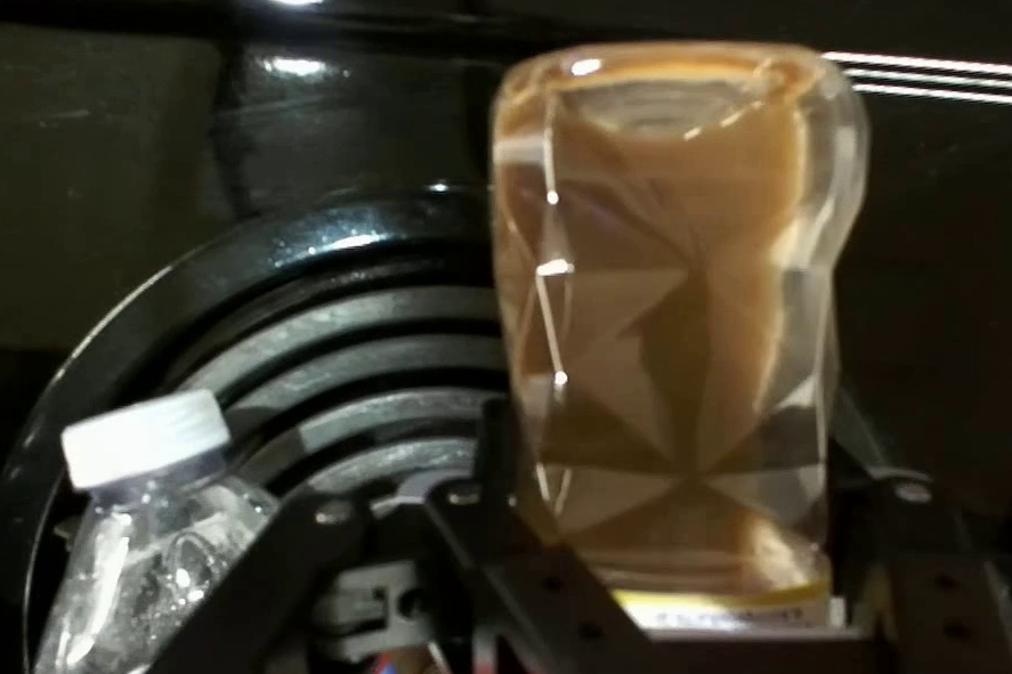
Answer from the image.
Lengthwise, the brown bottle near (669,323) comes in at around 96 millimeters.
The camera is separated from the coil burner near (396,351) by 199 millimeters.
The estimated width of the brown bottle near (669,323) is 58 millimeters.
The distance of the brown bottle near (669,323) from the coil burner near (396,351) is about 77 millimeters.
